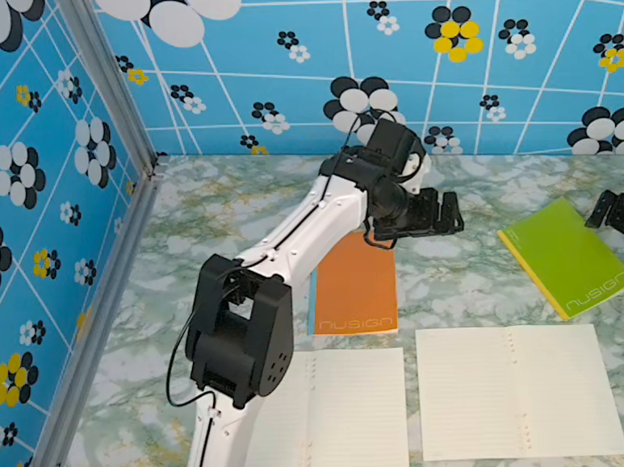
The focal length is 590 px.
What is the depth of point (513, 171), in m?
1.21
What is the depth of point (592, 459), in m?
0.85
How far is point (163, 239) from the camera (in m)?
1.11
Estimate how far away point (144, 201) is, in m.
1.20
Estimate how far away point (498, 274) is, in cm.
105.7
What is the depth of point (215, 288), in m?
0.57
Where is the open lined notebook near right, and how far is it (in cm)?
(510, 390), 92.7 cm
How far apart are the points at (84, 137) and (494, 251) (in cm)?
76.1
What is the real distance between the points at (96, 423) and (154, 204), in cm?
44.1
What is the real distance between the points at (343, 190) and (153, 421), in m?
0.49
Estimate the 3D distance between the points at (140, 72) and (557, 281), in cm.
84.9
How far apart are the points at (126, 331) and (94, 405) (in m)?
0.12
